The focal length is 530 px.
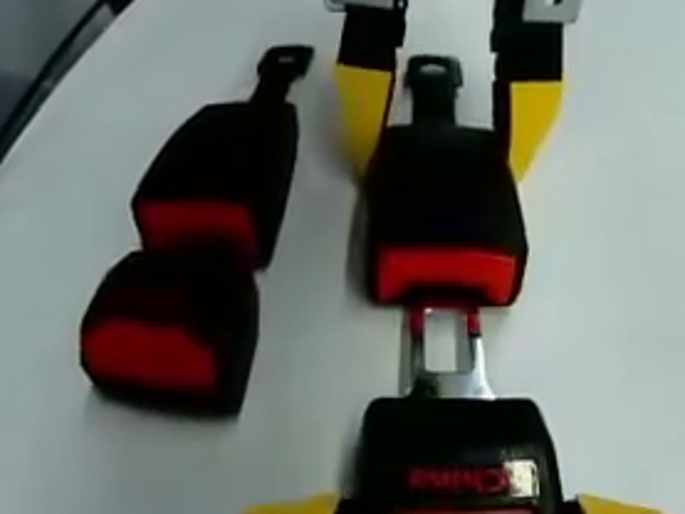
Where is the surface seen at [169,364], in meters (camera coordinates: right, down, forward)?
(-0.049, 0.029, 0.139)

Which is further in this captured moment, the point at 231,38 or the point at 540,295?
the point at 231,38

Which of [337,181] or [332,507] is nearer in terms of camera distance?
[332,507]

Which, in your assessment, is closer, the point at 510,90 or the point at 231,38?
the point at 510,90

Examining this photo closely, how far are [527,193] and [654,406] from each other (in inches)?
3.95

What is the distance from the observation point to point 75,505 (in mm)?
136

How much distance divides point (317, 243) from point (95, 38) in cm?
27.2

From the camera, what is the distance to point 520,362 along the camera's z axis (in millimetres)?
158

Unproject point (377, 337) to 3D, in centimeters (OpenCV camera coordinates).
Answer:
(1.1, 2.6, 16.8)

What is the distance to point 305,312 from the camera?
6.93 inches

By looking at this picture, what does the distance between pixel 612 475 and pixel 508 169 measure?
0.354ft

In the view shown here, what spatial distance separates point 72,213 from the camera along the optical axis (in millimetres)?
215

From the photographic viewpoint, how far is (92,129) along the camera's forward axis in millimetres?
255

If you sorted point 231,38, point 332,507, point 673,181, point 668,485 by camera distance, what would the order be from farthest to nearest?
1. point 231,38
2. point 673,181
3. point 668,485
4. point 332,507

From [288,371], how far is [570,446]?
8.9cm

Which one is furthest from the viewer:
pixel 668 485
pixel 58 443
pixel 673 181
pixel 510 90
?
pixel 673 181

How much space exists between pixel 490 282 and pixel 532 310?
25 millimetres

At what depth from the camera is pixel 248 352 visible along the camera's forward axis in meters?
0.154

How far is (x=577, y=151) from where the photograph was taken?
0.723 ft

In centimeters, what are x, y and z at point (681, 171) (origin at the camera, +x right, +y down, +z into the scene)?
(15.9, -4.1, 21.0)

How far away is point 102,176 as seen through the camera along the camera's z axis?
0.751ft

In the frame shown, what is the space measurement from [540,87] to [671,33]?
23.4cm

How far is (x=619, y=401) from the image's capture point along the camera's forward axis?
14.5cm
